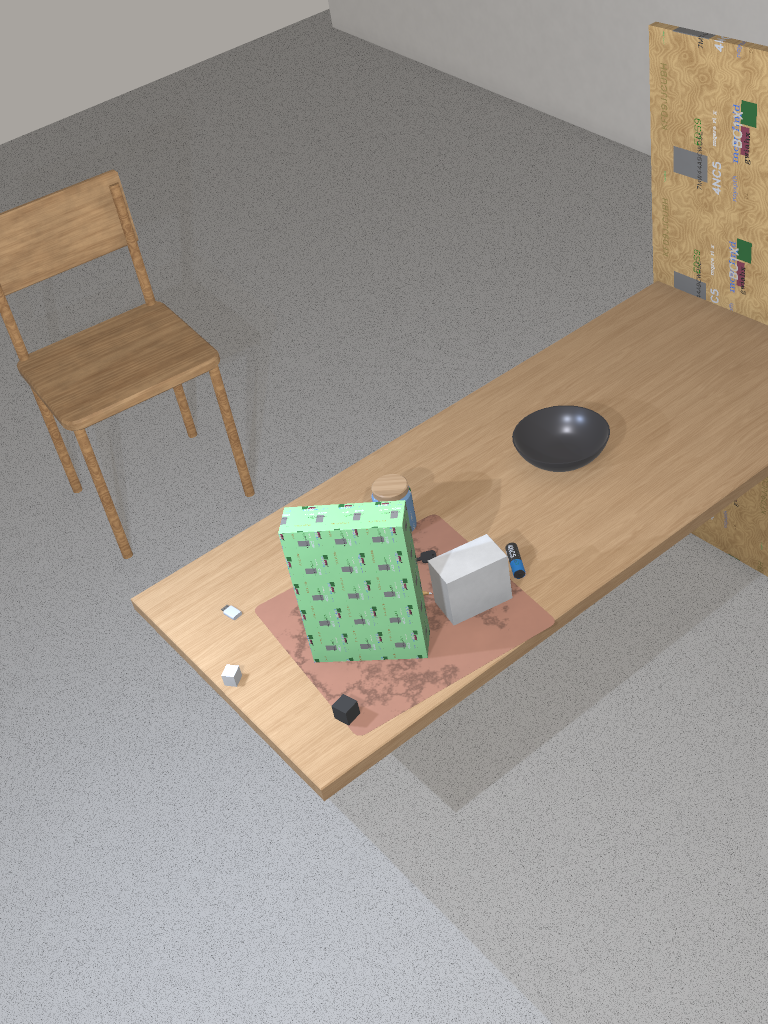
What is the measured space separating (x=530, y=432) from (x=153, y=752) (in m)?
1.16

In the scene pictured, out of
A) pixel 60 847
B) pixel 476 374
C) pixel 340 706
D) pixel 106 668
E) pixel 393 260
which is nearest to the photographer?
pixel 340 706

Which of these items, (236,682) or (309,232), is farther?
(309,232)

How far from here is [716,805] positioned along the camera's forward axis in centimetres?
245.7

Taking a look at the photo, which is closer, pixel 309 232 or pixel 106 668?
pixel 106 668

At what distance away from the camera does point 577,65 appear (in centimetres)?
481.3

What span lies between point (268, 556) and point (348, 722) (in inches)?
17.20

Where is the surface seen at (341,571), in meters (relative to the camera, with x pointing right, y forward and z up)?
(-0.063, 1.842, -0.089)

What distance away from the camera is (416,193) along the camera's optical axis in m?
4.75

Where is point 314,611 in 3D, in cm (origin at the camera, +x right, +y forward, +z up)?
(-10.7, 190.3, -15.3)

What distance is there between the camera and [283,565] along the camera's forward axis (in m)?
2.17

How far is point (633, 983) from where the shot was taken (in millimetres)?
2202

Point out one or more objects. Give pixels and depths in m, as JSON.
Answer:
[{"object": "bowl", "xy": [561, 437], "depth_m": 2.317}, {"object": "cube", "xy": [345, 709], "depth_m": 1.856}]

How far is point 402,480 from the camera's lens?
2.14m

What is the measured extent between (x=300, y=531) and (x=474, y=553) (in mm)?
323

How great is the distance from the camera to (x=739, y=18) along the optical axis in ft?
13.12

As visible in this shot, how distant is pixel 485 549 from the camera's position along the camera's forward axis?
1.98 metres

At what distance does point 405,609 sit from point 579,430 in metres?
0.62
